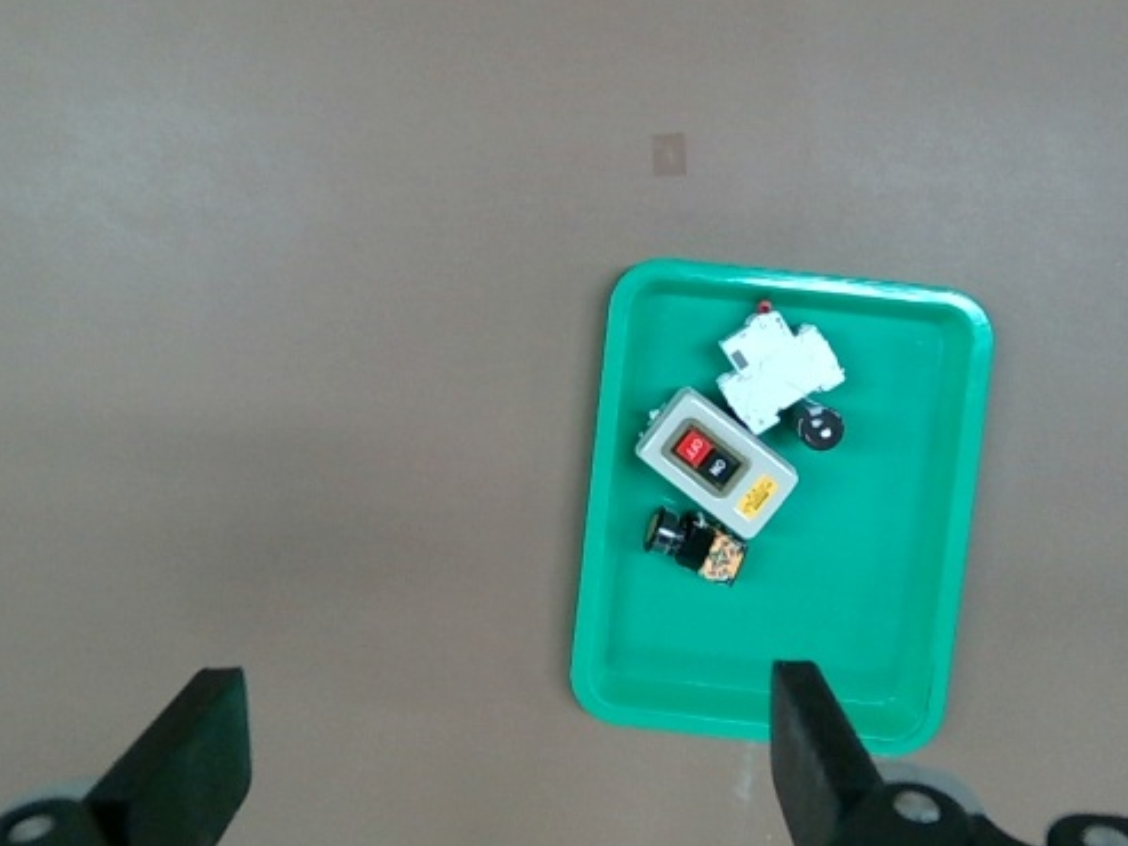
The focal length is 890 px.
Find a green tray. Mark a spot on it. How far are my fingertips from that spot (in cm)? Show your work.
Where the fingertips would meet: pixel (514, 681), depth ≈ 16.4 cm
Green tray: pixel (850, 581), depth ≈ 64.0 cm
Forward = object depth - fingertip depth = 64.0 - 16.4 = 47.6 cm
Right of the fingertips ≈ 21.3 cm
Down from the fingertips ≈ 10.9 cm
Total distance = √(forward² + right² + down²) = √(47.6² + 21.3² + 10.9²) = 53.3 cm
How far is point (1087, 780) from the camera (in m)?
0.645
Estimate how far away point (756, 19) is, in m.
0.620
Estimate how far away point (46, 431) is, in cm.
66.0
